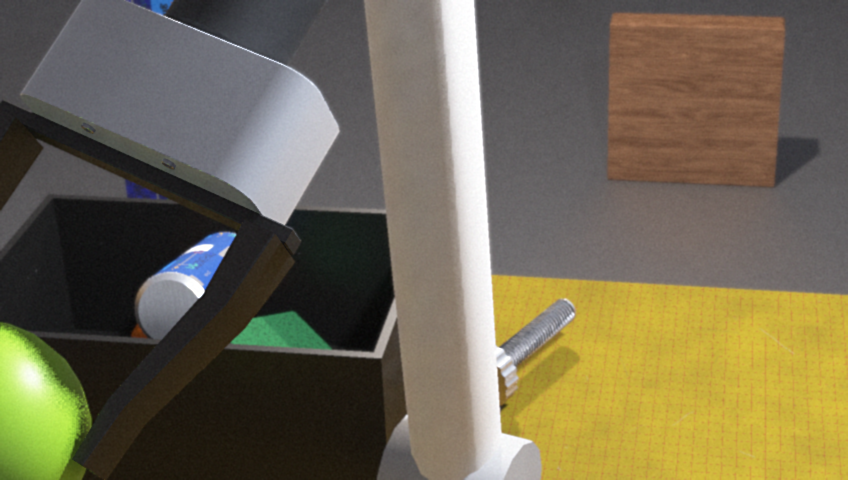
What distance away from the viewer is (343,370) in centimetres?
101.1

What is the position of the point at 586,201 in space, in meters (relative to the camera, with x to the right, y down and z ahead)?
(0.343, -0.081, 3.389)

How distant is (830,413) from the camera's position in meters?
1.138

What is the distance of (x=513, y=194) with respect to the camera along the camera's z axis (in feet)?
11.256

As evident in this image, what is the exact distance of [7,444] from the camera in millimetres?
496

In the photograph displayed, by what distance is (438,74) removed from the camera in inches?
29.78

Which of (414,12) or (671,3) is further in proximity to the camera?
(671,3)

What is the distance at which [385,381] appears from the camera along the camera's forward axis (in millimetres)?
1018

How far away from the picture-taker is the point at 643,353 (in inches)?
47.90

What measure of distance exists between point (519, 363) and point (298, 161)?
64.6cm

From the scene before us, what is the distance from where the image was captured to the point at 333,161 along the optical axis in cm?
361.2

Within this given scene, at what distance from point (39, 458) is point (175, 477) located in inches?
22.95

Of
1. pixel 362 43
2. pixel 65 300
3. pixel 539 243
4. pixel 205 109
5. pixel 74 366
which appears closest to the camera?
pixel 205 109

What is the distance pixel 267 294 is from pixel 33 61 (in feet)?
12.602

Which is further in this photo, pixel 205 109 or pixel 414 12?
pixel 414 12

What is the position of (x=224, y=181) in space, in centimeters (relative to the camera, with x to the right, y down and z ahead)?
(-6.5, -1.9, 52.5)

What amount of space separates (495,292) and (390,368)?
28.8cm

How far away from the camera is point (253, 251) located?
1.725 ft

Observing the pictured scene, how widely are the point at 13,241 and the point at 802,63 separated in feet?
10.302

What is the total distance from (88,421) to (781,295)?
2.800ft

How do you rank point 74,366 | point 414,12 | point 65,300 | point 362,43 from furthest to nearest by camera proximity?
1. point 362,43
2. point 65,300
3. point 74,366
4. point 414,12

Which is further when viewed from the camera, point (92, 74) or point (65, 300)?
point (65, 300)

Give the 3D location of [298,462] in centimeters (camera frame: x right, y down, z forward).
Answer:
(-8.2, 14.6, 105.2)
